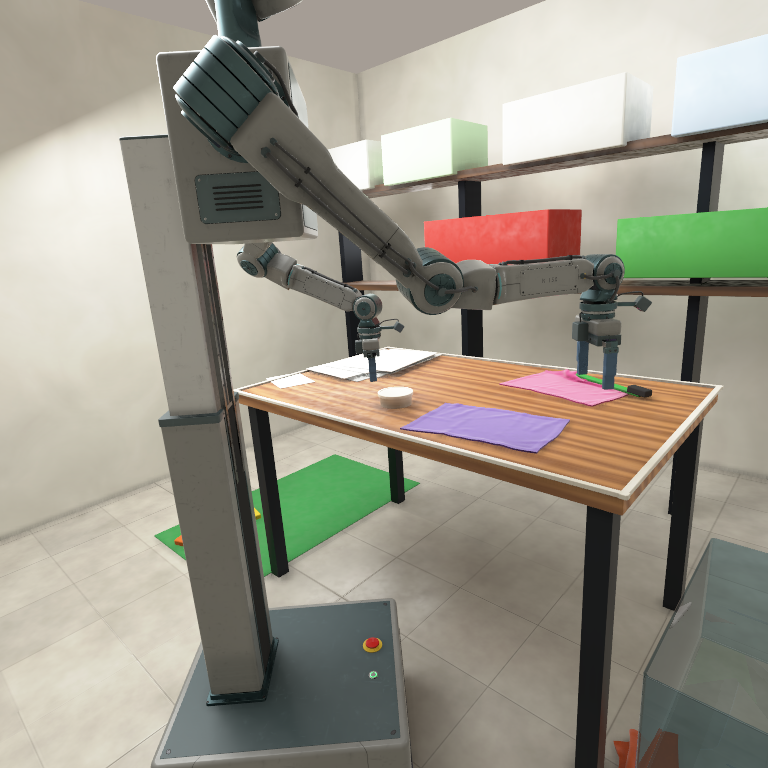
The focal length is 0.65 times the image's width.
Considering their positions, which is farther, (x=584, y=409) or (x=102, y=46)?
(x=102, y=46)

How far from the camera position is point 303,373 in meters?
1.981

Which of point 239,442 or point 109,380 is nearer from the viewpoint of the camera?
point 239,442

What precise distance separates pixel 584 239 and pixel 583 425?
1823 millimetres

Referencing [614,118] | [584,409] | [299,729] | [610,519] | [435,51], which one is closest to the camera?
[610,519]

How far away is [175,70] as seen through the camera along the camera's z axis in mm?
740

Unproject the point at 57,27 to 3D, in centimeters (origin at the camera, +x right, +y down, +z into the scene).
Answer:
(-144.3, -157.5, 224.3)

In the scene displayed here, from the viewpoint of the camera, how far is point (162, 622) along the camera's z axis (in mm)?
1750

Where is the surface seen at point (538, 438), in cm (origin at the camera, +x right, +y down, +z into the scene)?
(36.3, 12.8, 119.2)

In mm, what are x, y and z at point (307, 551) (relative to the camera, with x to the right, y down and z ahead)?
(-317, 694, 2104)

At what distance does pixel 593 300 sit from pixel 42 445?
2.530m

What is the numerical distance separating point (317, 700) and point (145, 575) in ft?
3.993

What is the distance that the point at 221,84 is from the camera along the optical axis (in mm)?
616

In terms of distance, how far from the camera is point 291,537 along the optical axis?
2.200 metres

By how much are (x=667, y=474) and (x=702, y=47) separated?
6.407 ft

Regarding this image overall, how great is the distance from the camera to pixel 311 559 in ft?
6.721

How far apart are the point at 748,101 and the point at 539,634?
5.886ft

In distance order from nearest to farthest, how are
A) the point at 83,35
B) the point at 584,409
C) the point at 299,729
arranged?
the point at 299,729
the point at 584,409
the point at 83,35

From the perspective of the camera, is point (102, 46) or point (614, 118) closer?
point (614, 118)

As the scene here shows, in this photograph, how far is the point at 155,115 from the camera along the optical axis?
8.499 ft

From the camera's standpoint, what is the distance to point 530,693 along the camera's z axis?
138.6cm

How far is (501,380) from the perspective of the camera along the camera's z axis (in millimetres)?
1705

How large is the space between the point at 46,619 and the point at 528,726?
1.648 meters
